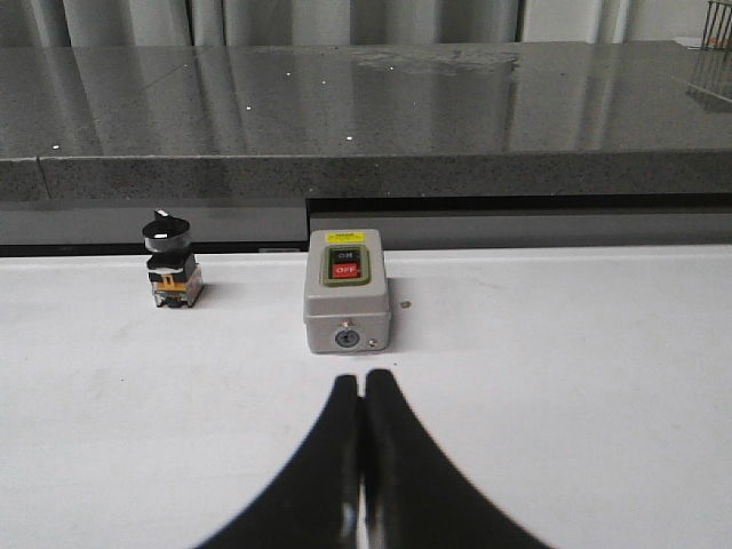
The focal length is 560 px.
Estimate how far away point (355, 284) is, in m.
0.38
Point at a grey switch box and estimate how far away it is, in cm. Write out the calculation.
Position in the image: (347, 315)
Edges: (305, 292), (387, 289)
Apparent size = sqrt((387 - 305)^2 + (292 - 289)^2) = 82 px
Actual size: about 5.5 cm
Depth = focal length * actual size / apparent size = 560 * 5.5 / 82 = 37.6 cm
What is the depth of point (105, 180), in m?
0.48
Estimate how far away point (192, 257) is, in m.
0.45
